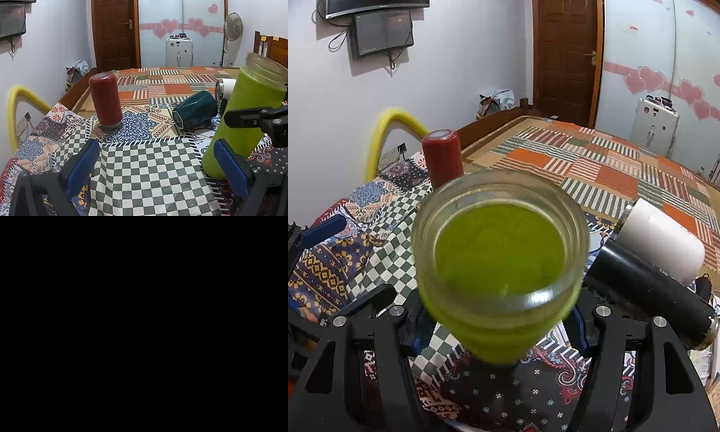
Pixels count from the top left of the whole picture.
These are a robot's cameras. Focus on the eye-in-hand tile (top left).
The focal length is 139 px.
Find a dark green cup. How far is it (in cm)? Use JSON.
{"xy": [194, 111], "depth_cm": 27.6}
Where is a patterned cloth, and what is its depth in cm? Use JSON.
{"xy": [152, 178], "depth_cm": 19.6}
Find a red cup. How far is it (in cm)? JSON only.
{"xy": [106, 102], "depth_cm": 27.3}
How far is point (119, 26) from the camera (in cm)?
238.1
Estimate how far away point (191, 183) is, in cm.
18.1
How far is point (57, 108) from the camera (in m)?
0.56
